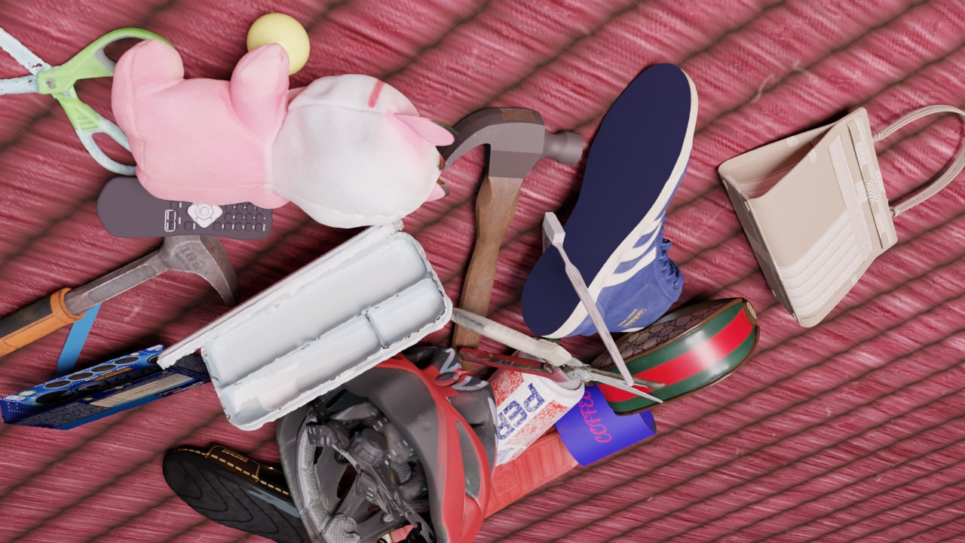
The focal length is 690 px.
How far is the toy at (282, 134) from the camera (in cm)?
45.9
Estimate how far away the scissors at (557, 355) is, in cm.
59.9
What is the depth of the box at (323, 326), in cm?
53.0
